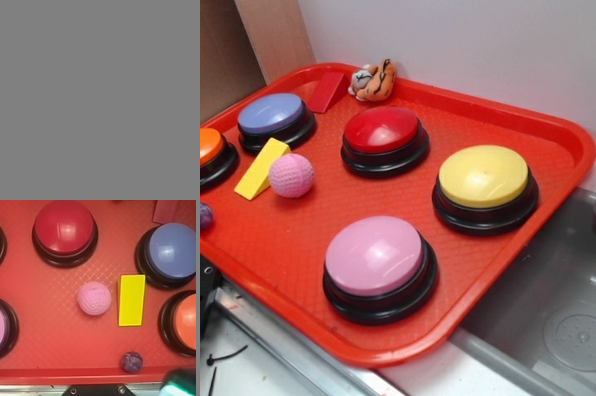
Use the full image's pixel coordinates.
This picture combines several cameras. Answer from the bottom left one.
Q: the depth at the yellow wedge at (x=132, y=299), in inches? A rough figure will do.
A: 11 inches
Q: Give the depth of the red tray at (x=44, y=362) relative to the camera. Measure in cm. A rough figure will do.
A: 28 centimetres
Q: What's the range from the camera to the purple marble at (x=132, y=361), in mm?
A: 263 millimetres
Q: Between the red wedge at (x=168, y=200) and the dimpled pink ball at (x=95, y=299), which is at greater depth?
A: the red wedge
